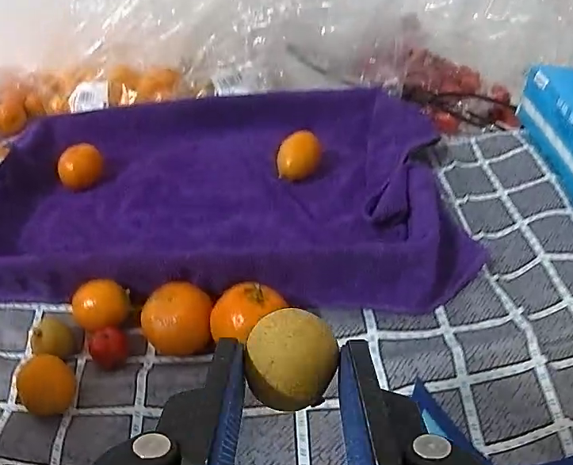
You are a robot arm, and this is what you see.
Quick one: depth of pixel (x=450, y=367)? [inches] Roughly 9.3in
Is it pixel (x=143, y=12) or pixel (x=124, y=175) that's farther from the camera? Pixel (x=143, y=12)
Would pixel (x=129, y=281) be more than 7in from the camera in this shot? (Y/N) Y
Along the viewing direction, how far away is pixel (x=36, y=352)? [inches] Roughly 10.0in
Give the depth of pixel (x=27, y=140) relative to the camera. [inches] Roughly 15.9in
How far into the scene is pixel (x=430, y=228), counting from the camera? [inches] Roughly 11.1in
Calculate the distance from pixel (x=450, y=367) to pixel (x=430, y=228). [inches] Roughly 3.4in
